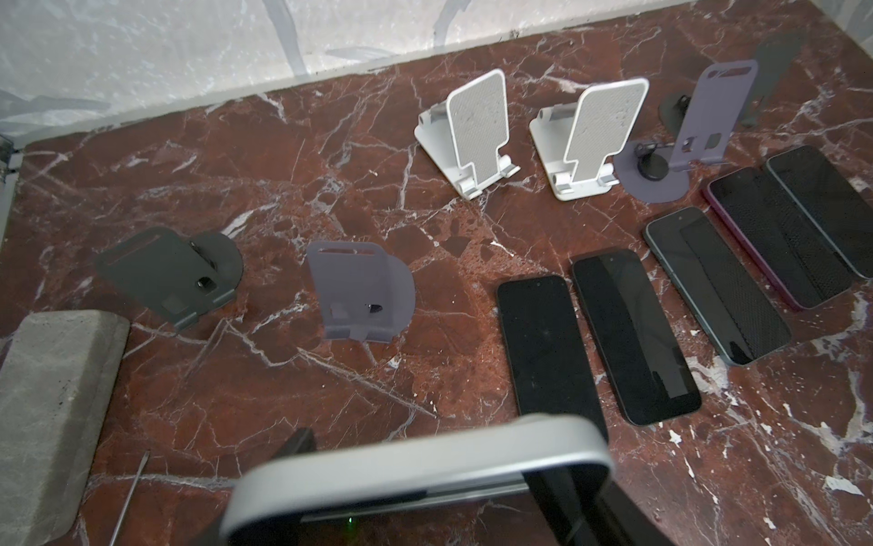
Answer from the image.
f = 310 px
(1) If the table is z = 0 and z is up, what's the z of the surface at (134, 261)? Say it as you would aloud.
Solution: Three inches
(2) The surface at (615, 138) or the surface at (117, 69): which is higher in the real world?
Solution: The surface at (615, 138)
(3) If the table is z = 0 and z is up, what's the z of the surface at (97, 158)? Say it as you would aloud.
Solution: Zero inches
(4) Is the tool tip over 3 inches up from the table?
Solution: Yes
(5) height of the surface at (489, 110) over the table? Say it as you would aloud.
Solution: Three inches
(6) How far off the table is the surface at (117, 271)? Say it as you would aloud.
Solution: Three inches
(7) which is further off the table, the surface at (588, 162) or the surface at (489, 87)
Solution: The surface at (489, 87)
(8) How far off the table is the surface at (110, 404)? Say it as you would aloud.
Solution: Zero inches
